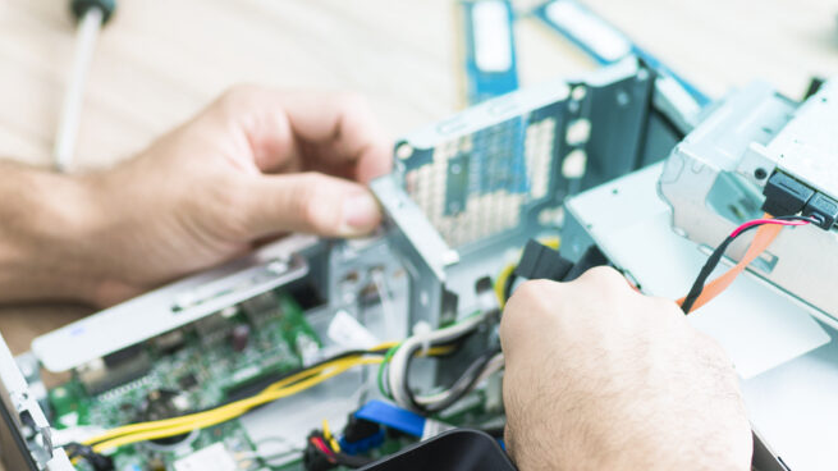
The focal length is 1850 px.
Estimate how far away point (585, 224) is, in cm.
63.9
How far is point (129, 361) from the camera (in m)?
0.66
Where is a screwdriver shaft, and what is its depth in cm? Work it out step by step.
Location: (76, 88)
Edges: (59, 170), (94, 7)
Apparent size = sqrt((94 - 59)**2 + (170 - 7)**2) = 167 px
True size ~ 7.3 cm
Depth = focal length * true size / apparent size = 1850 * 7.3 / 167 = 80.9 cm
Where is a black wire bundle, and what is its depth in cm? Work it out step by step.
Location: (718, 259)
Edges: (683, 297), (798, 215)
Apparent size = sqrt((798 - 683)**2 + (297 - 215)**2) = 141 px
True size ~ 4.6 cm
Depth = focal length * true size / apparent size = 1850 * 4.6 / 141 = 60.4 cm
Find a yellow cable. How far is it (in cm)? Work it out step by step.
Location: (225, 410)
Edges: (95, 447), (378, 359)
Apparent size = sqrt((378 - 95)**2 + (447 - 359)**2) = 296 px
True size ~ 10.3 cm
Depth = focal length * true size / apparent size = 1850 * 10.3 / 296 = 64.4 cm
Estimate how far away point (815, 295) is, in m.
0.60
